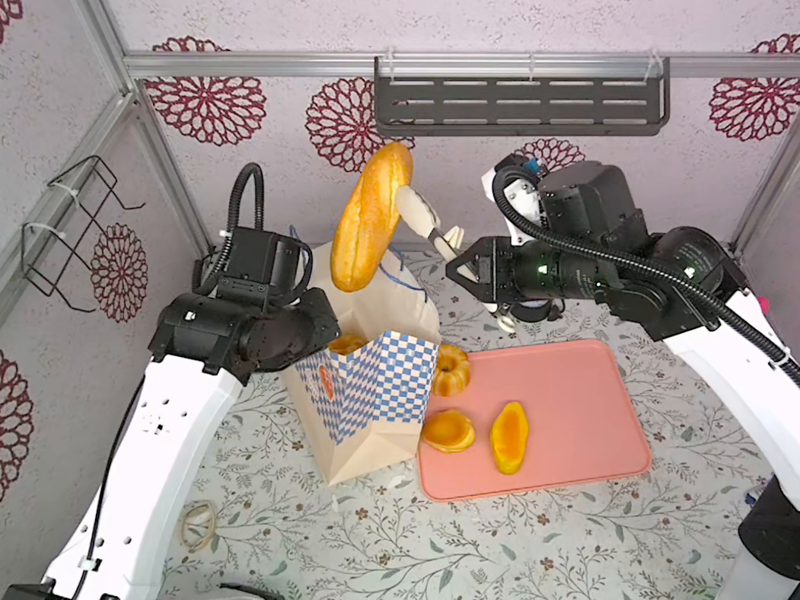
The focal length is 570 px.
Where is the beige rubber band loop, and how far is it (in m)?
(185, 512), 0.857 m
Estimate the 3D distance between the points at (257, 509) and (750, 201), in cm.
111.7
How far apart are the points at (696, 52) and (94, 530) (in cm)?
103.7
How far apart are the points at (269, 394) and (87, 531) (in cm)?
61.8
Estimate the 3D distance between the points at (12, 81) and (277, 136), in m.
0.419
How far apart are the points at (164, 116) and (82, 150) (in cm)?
21.1
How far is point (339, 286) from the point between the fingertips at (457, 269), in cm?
17.9
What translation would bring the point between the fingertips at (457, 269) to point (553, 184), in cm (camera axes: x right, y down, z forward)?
7.6, -5.8, -18.1
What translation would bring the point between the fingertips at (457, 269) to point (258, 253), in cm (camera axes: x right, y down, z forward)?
-18.7, -0.9, -11.2
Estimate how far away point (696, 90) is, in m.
1.013
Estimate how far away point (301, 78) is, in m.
0.986
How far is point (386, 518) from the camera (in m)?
0.871
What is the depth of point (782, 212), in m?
1.164
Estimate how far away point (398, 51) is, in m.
0.944
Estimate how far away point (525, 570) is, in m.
0.821
